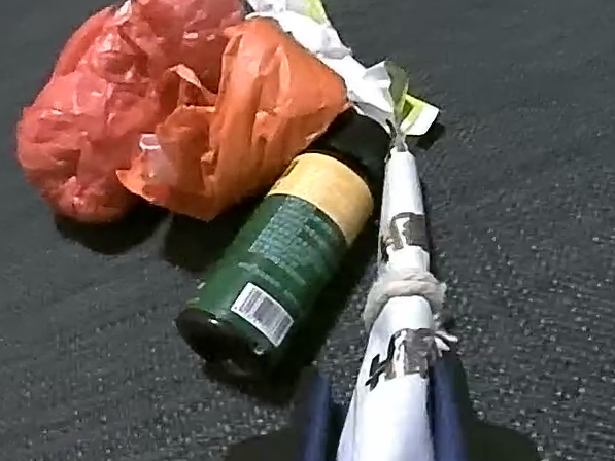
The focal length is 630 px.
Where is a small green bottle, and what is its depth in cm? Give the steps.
Pixel: (269, 277)
Opposite edges: (251, 214), (335, 272)
Apparent span = sqrt((335 - 251)**2 + (272 - 214)**2) = 102 px
Real span ~ 2.2 cm
Depth = focal length * real span / apparent span = 630 * 2.2 / 102 = 13.6 cm
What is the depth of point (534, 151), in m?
0.164
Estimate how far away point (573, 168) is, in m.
0.159
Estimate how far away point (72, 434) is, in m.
0.125
